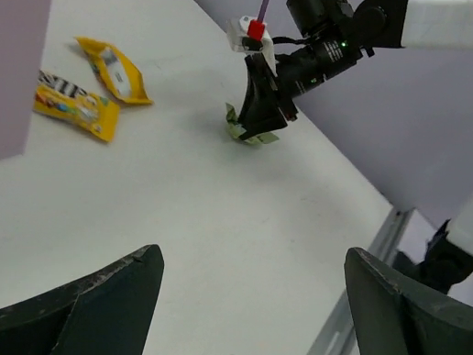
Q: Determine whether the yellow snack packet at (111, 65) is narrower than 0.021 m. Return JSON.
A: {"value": false}
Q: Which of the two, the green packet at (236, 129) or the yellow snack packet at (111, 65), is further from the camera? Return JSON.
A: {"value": "green packet"}
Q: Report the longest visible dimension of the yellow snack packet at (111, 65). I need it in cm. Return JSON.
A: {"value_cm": 11.8}
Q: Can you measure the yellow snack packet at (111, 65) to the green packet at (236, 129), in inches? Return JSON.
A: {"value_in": 7.8}
